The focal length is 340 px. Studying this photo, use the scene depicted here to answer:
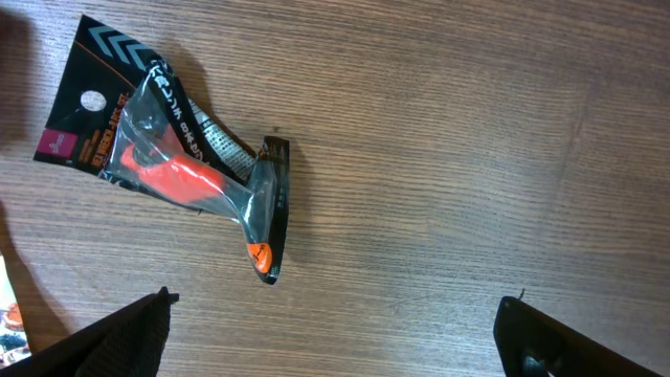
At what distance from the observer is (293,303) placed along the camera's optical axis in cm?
21.3

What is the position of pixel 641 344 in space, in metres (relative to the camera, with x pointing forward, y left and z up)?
(0.241, -0.221, -0.112)

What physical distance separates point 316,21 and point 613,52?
169 millimetres

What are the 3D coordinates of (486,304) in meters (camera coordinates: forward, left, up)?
(0.224, -0.102, -0.078)

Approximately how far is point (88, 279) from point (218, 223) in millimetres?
85

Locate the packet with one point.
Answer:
[169,148]

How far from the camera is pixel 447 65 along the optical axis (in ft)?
0.61

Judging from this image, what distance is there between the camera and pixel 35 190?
7.32 inches

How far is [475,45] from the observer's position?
18.5 cm

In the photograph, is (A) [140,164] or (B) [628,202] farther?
(B) [628,202]

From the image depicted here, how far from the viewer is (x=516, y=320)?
84 mm

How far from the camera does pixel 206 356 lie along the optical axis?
0.22 m

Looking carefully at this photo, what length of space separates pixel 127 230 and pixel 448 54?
207mm

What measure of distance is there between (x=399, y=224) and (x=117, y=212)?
0.16 m

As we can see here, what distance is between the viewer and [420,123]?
0.632ft

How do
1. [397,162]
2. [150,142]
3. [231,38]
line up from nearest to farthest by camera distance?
[150,142]
[231,38]
[397,162]

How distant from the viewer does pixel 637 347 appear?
0.793 feet
